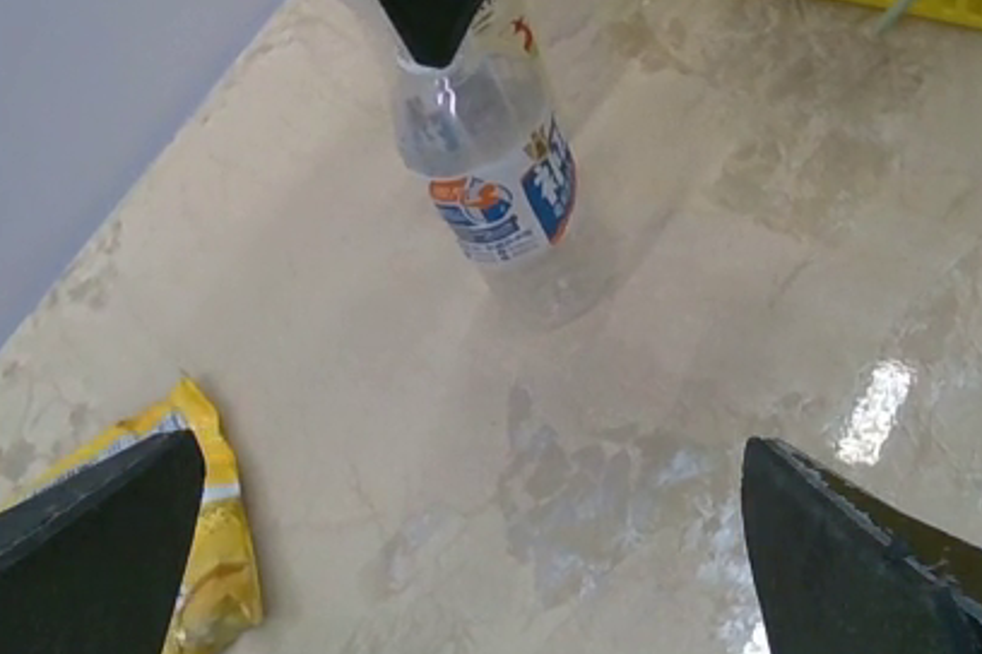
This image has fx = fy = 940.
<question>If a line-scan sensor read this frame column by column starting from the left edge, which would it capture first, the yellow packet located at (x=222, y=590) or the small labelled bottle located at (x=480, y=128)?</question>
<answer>The yellow packet.</answer>
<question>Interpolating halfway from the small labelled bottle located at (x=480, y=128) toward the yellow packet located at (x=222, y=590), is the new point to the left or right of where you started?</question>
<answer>Left.</answer>
